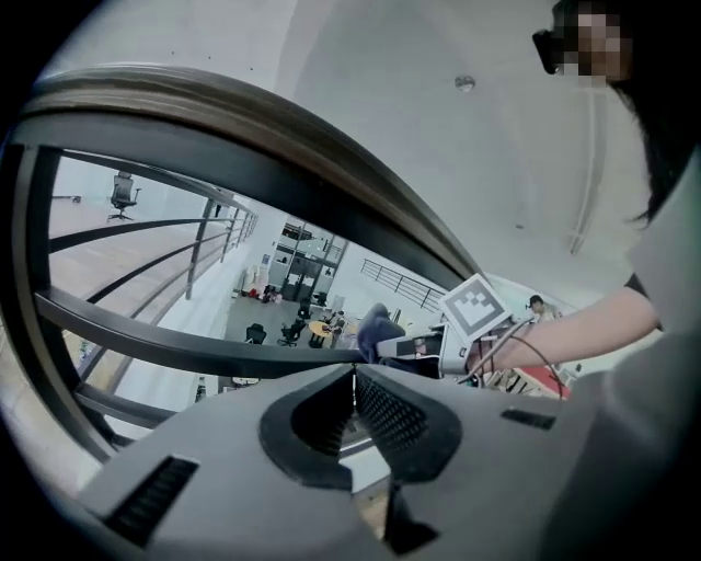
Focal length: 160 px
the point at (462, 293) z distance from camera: 16.7 centimetres
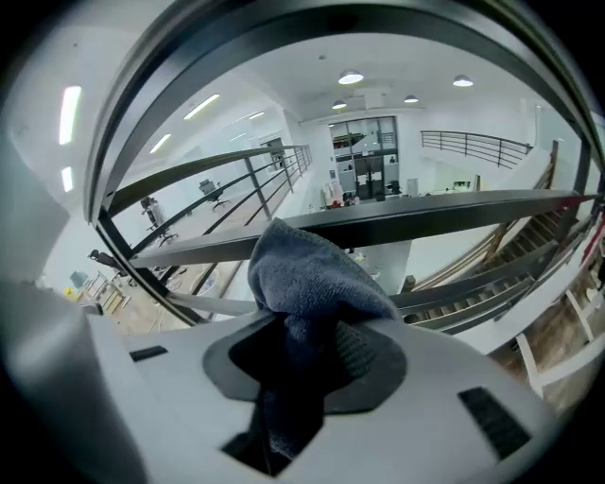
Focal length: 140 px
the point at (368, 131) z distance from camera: 624.1 centimetres
